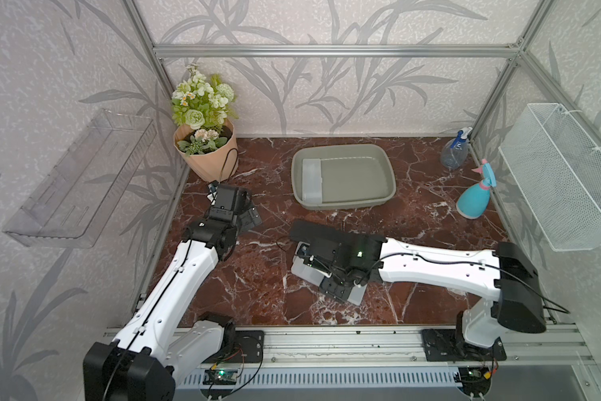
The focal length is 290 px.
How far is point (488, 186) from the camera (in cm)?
88.5
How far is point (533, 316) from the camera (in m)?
0.41
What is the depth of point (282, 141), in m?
1.22
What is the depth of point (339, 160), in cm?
115.3
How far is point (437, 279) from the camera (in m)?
0.47
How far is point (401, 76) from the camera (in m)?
1.07
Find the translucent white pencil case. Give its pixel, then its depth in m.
(311, 180), 1.066 m
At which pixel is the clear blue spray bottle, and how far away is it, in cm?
(454, 156), 114.9 cm
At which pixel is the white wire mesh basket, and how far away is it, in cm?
(567, 196), 78.8 cm
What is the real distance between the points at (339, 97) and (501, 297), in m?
0.86
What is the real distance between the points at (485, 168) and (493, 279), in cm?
53.8
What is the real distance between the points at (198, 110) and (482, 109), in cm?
104.7
